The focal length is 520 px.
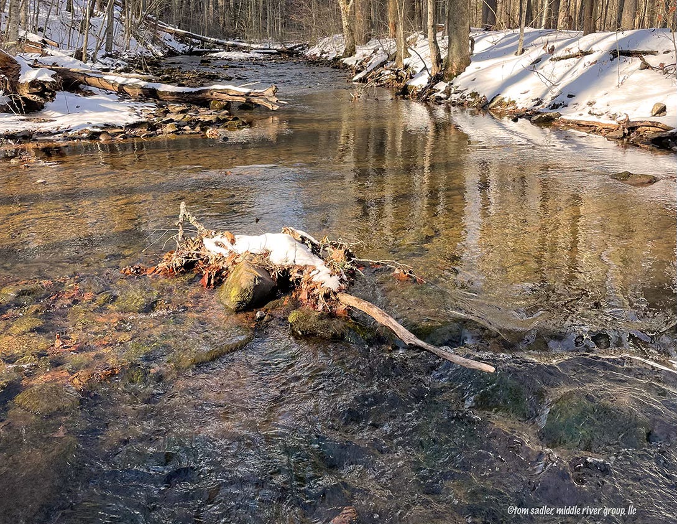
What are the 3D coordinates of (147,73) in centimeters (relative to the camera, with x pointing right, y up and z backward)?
(-850, 835, -2305)

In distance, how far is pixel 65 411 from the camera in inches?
116

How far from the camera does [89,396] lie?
3061 mm

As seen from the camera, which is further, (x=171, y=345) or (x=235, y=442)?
(x=171, y=345)

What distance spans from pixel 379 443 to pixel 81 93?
1490cm

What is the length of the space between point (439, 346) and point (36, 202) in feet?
19.3

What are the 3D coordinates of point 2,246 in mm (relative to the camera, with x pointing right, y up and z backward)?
(-3448, 163, -5332)

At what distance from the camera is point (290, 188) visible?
755cm

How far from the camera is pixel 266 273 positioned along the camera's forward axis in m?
4.22

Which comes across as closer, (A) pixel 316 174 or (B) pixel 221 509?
(B) pixel 221 509

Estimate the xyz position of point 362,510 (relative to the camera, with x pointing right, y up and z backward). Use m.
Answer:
(0.11, -1.11, -2.33)

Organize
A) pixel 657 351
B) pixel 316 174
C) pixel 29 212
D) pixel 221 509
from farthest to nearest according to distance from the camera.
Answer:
pixel 316 174
pixel 29 212
pixel 657 351
pixel 221 509

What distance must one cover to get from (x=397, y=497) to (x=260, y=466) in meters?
0.68

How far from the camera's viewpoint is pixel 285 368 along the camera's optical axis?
11.0 feet

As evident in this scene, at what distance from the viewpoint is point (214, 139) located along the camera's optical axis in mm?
11469

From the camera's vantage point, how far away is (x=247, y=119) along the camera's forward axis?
46.1 feet

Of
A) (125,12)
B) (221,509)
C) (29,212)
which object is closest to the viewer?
(221,509)

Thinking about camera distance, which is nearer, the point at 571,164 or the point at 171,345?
the point at 171,345

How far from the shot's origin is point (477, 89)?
15641 millimetres

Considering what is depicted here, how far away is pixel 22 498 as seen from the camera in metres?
2.36

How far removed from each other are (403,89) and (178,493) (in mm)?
17564

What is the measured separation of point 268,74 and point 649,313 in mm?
24743

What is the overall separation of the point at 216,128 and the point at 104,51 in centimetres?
2017
